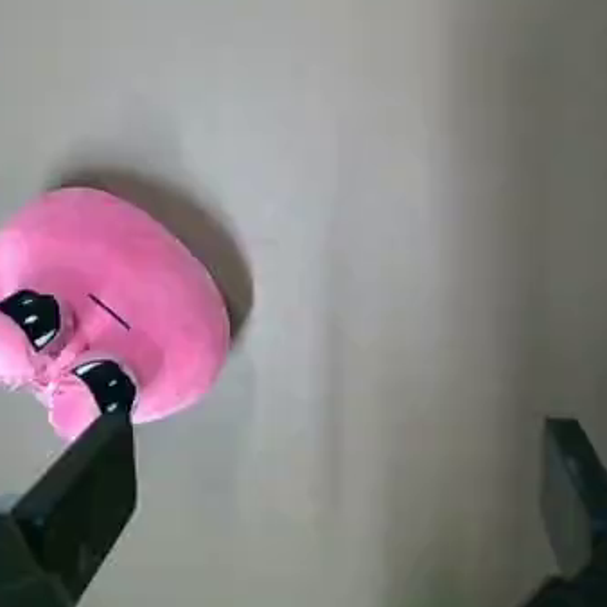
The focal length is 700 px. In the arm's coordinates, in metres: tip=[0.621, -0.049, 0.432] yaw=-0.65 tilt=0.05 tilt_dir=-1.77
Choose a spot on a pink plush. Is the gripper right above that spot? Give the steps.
Pink plush: at (128, 299)
Going straight down, the gripper lands at: (367, 172)
Offset right in the picture ≈ -0.165 m
Offset up in the picture ≈ -0.072 m
Picture right, in the arm's axes = (cos(yaw), sin(yaw)) = (cos(-0.65), sin(-0.65)) = (0.796, -0.605)
Picture up, in the arm's axes = (-sin(yaw), cos(yaw)) = (0.605, 0.796)
Move = offset right × picture right + offset up × picture up = -0.165 × (0.796, -0.605) + (-0.072) × (0.605, 0.796) = (-0.175, 0.043) m
Target = tip + move = (0.621, -0.049) + (-0.175, 0.043) = (0.446, -0.006) m
Distance to move = √((-0.175)² + 0.043²) = 0.180 m
Lined up (within 0.02 m)? 0.180 ≥ 0.02, so no
